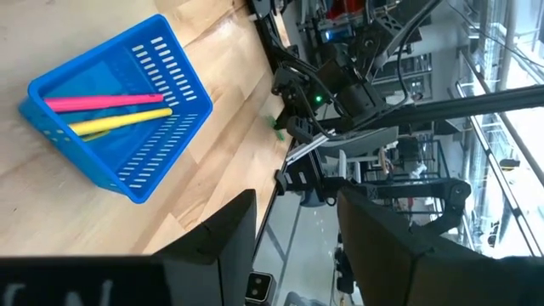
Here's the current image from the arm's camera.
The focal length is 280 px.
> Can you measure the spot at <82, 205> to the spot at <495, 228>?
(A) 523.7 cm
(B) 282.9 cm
A
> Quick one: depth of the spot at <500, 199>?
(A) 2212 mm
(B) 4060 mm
B
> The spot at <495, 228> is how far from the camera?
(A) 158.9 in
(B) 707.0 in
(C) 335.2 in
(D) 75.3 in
A
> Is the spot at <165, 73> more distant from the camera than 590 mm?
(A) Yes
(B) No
B
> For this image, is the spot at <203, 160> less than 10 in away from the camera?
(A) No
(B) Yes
A
